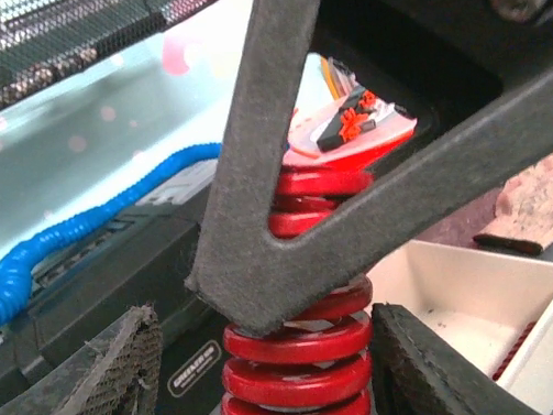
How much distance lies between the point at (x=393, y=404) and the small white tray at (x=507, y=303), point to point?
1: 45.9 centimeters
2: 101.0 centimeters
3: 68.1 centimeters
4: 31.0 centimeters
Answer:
4
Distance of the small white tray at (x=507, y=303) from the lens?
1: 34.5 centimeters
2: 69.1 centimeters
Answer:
1
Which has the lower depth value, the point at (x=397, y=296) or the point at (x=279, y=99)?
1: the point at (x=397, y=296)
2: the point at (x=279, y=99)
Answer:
2
